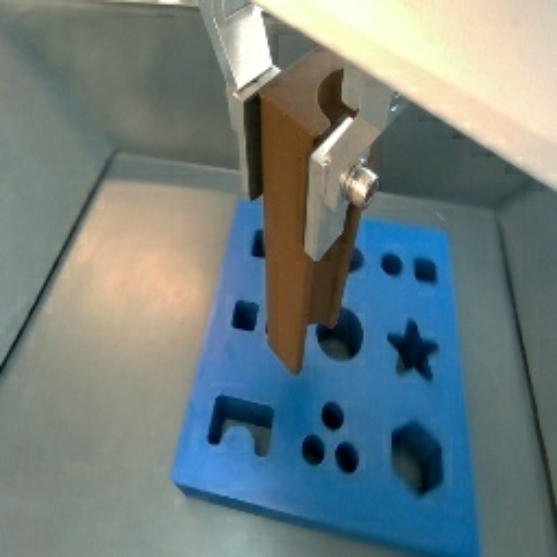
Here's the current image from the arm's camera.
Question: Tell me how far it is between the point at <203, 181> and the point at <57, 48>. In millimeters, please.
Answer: 219

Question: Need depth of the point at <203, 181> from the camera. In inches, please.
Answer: 18.7

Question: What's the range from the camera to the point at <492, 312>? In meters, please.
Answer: 0.375

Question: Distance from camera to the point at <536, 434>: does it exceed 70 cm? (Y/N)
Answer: N.

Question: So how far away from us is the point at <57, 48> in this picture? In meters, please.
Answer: 0.430

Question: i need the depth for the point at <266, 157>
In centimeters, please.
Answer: 13.7

